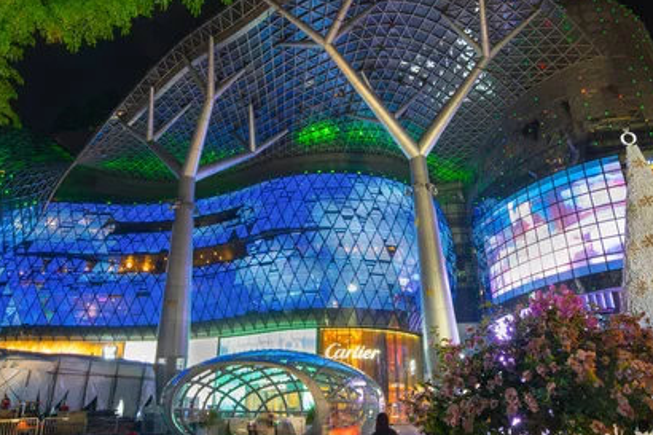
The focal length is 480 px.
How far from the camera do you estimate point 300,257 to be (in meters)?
45.3

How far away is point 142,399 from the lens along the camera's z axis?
37.9m

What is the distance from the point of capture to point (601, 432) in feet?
15.3

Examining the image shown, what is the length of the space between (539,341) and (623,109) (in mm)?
40404

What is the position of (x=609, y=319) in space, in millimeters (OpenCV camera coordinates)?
(3324, 1198, 5431)

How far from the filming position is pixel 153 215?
55.5 m

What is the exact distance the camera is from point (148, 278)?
52.3 m

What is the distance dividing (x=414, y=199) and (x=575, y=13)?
29.3 meters

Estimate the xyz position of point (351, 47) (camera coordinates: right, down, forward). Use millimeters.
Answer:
(2082, -13879, 39099)

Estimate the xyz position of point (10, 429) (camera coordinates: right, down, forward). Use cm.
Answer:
(-1537, 1036, 2542)

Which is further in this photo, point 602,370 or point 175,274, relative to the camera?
point 175,274

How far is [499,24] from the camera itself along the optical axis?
118 feet

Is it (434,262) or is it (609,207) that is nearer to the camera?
(434,262)

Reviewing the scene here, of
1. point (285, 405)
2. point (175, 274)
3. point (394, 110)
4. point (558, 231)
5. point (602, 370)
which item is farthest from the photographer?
point (394, 110)

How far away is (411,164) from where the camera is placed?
28304mm

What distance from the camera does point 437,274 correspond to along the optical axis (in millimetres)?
25269

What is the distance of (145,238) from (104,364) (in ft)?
65.5

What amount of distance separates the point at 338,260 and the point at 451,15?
2300 cm

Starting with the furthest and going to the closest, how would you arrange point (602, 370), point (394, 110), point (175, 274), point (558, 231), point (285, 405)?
point (394, 110), point (558, 231), point (175, 274), point (285, 405), point (602, 370)

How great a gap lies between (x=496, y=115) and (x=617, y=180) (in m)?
13.2

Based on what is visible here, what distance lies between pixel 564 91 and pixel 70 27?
40.9m

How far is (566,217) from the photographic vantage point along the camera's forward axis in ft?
125

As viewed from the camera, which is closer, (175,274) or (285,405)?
(285,405)
